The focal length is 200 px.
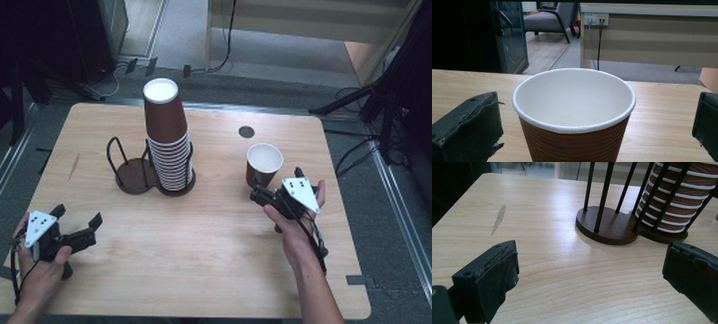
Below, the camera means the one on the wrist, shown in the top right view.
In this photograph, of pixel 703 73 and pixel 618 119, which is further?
pixel 703 73

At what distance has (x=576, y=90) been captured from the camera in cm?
18.1

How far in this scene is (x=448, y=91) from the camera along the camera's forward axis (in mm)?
379

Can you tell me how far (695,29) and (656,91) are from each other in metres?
1.230

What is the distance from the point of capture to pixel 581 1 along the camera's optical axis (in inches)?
39.33

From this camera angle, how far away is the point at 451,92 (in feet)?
1.234

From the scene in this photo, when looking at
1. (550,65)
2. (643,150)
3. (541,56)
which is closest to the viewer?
(643,150)

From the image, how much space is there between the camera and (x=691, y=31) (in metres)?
1.339

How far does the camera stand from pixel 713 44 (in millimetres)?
1355

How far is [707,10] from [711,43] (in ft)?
0.791

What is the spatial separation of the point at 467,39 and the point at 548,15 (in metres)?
2.073

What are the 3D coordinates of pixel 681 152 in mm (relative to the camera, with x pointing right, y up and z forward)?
(129, -87, 230)

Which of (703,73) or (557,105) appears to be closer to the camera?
(557,105)

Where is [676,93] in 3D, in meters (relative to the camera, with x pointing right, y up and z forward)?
(0.192, -0.025, 0.363)

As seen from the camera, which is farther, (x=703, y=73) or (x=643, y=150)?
(x=703, y=73)

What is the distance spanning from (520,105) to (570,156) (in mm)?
51

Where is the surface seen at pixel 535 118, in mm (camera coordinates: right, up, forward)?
(-33, -31, 162)

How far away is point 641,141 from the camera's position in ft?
0.813

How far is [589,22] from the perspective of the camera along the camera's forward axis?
1.399 metres

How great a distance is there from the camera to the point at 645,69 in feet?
7.288

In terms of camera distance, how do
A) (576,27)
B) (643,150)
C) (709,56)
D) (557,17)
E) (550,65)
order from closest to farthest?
(643,150) → (709,56) → (550,65) → (557,17) → (576,27)

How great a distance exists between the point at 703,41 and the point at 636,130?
1405mm

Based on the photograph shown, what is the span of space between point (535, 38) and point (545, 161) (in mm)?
3653
